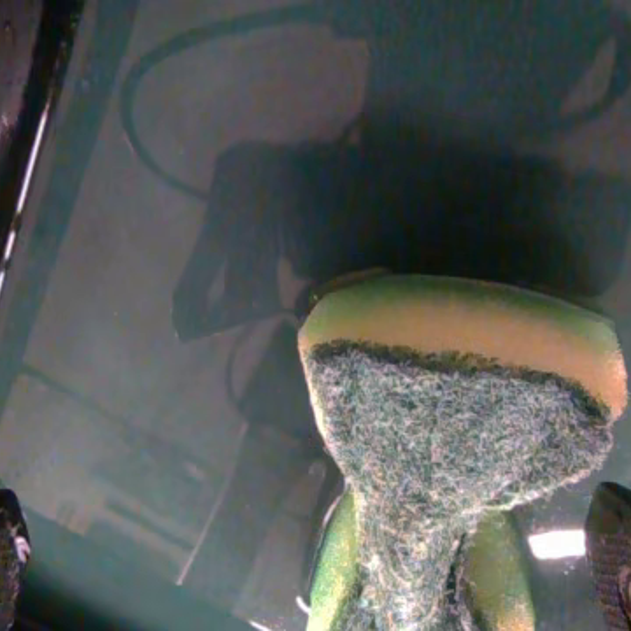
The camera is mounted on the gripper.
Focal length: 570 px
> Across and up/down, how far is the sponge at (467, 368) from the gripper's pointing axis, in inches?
right 1.0 in and up 1.0 in
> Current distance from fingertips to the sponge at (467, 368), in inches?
1.4 in
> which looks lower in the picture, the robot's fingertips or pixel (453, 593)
pixel (453, 593)
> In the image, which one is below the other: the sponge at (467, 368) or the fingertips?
the fingertips
